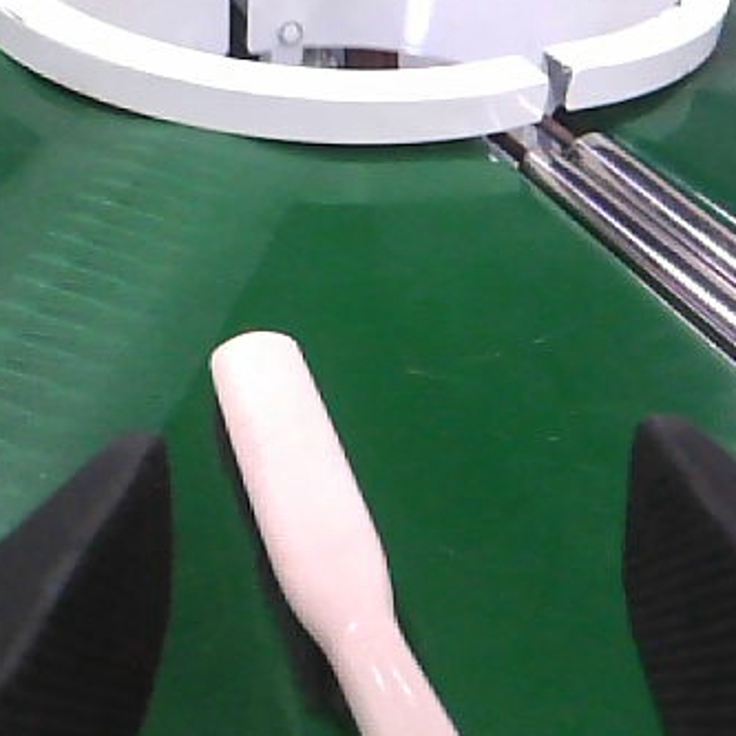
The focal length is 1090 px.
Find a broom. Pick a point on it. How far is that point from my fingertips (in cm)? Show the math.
Where the fingertips would meet: pixel (396, 506), depth ≈ 12.0 cm
Broom: pixel (317, 511), depth ≈ 38.5 cm
Forward = object depth - fingertip depth = 38.5 - 12.0 = 26.5 cm
Right of the fingertips ≈ -2.8 cm
Down from the fingertips ≈ 6.8 cm
Straight-line distance = √(forward² + right² + down²) = √(26.5² + (-2.8)² + 6.8²) = 27.5 cm
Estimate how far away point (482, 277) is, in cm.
60.6
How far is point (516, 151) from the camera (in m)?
0.73
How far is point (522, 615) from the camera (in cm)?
42.6
